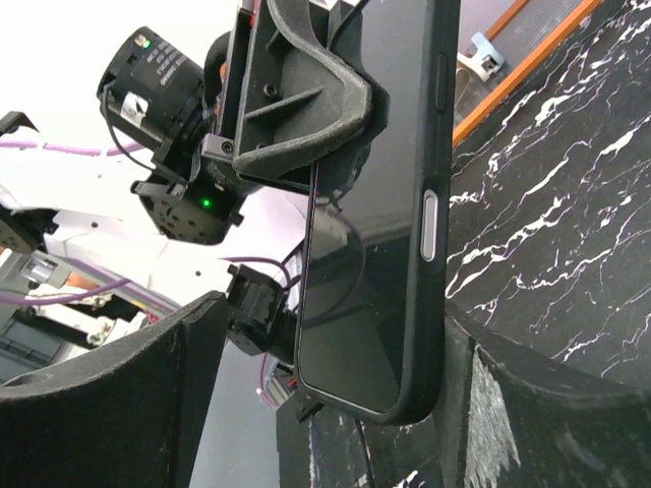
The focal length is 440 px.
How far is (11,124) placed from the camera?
41.7cm

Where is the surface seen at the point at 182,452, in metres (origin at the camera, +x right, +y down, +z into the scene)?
(-0.035, 0.051, 0.108)

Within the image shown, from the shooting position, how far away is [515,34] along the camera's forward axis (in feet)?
1.982

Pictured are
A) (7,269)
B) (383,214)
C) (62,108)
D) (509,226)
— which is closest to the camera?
(383,214)

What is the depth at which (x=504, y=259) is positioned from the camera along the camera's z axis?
0.398 metres

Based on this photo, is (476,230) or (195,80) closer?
(195,80)

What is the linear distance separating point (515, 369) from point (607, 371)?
0.812 feet

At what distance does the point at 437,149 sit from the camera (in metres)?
0.119

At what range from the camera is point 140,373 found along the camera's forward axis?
8.7cm

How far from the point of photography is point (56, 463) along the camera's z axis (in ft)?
0.202

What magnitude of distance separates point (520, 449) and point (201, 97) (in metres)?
0.267

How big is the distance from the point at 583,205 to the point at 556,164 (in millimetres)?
71

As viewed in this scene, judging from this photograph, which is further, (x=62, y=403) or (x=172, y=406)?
(x=172, y=406)

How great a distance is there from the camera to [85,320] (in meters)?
1.384

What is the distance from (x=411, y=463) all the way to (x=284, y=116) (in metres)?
0.296

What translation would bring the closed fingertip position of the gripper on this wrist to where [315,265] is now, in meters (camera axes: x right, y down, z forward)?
(-0.002, -0.011, 0.014)

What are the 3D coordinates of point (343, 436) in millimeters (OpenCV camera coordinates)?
(18, 194, 440)

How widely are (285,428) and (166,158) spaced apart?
0.365 metres

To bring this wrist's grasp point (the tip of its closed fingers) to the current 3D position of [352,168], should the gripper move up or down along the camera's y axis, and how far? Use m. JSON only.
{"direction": "up", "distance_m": 0.045}

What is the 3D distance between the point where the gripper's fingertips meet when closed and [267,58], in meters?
0.124

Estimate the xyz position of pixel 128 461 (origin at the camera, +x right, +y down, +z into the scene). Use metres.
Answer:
(-0.036, 0.040, 0.081)

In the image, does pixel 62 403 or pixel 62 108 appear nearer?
pixel 62 403

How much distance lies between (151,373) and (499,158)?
48.4 centimetres

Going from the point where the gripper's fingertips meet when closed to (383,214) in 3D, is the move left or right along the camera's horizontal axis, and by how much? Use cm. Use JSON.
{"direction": "right", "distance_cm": 1.9}

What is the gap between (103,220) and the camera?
1.568 ft

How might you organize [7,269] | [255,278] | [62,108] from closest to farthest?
[255,278]
[62,108]
[7,269]

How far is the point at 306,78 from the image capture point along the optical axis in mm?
184
